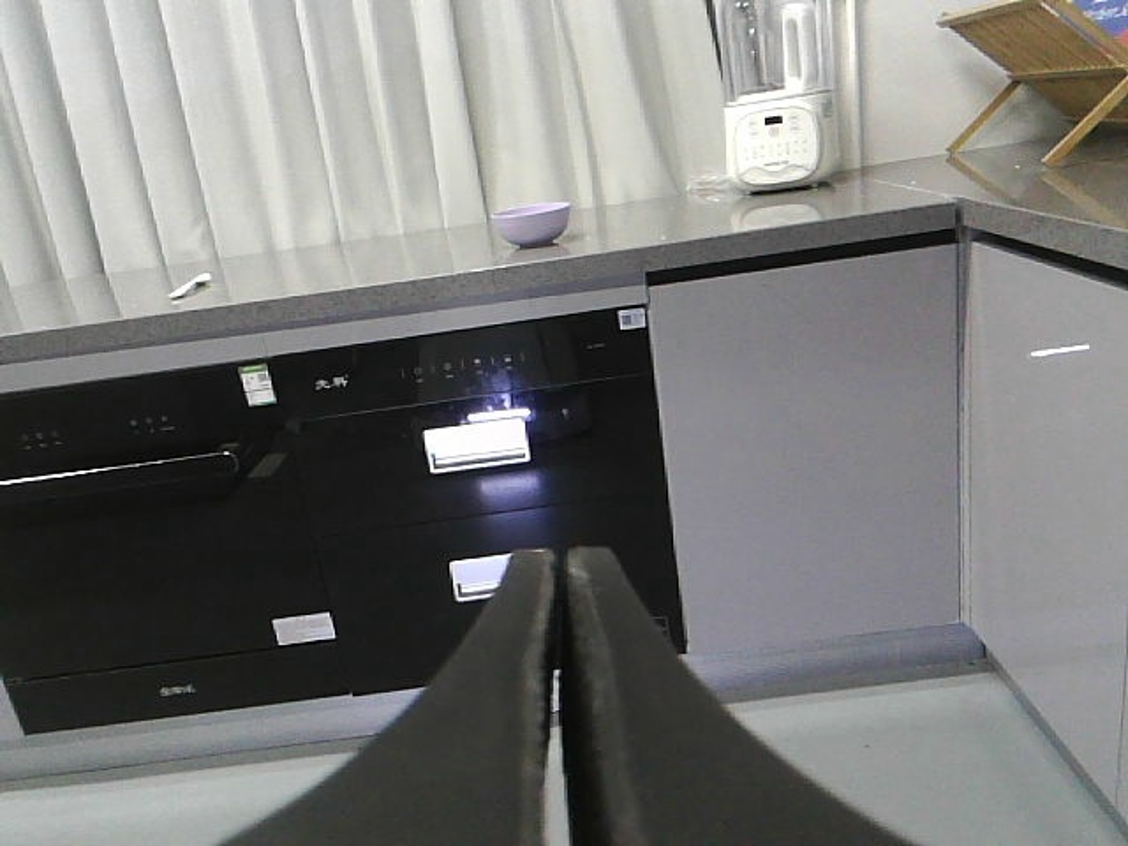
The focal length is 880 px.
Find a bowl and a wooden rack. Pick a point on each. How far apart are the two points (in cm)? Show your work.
Bowl: at (534, 224), depth ≈ 138.3 cm
Wooden rack: at (1051, 51), depth ≈ 148.3 cm
Difference across the image ≈ 91.3 cm
Depth difference = 148.3 − 138.3 = 10.0 cm
Distance = √(difference across the image² + depth difference²) = √(91.3² + 10.0²) = 91.8 cm
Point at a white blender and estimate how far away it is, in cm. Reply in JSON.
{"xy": [778, 43], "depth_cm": 168.9}
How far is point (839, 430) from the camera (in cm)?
138.3
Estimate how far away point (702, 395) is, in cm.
136.5
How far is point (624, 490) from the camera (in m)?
1.422
